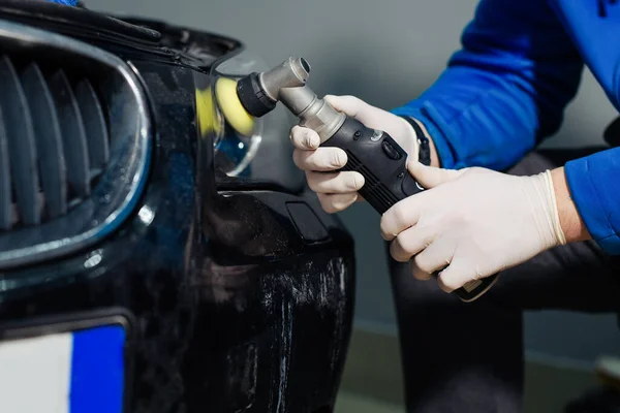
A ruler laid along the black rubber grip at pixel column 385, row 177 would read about 18 cm.
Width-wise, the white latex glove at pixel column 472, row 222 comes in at 9 cm.
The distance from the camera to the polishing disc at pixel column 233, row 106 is 78 cm.
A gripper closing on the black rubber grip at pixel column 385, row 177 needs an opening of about 5 cm.
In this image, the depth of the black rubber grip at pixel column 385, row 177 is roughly 77 cm.
